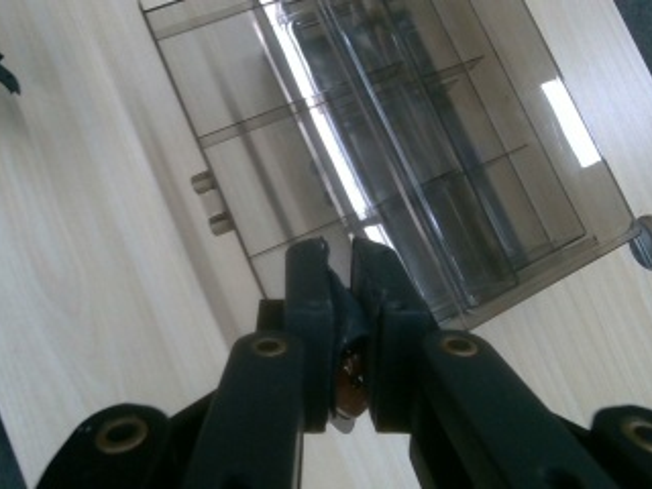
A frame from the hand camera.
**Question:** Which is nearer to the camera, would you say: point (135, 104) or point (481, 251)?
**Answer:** point (481, 251)

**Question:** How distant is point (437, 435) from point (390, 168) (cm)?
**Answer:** about 18.4 cm

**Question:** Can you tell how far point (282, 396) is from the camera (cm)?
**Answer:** about 6.1 cm

